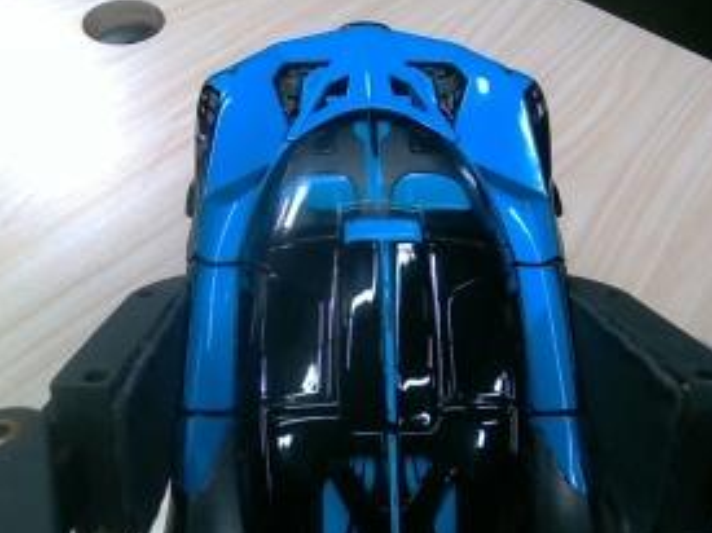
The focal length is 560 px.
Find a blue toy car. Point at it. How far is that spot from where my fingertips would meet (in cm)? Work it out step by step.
Where the fingertips would meet: pixel (366, 314), depth ≈ 11.4 cm
Blue toy car: pixel (381, 467), depth ≈ 7.3 cm
Ahead = object depth − fingertip depth = 7.3 − 11.4 = -4.1 cm
Right of the fingertips ≈ -0.1 cm
Down from the fingertips ≈ 1.7 cm
Distance = √(ahead² + right² + down²) = √((-4.1)² + (-0.1)² + 1.7²) = 4.4 cm
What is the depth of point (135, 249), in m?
0.250
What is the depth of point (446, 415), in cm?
7.5
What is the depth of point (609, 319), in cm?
7.6
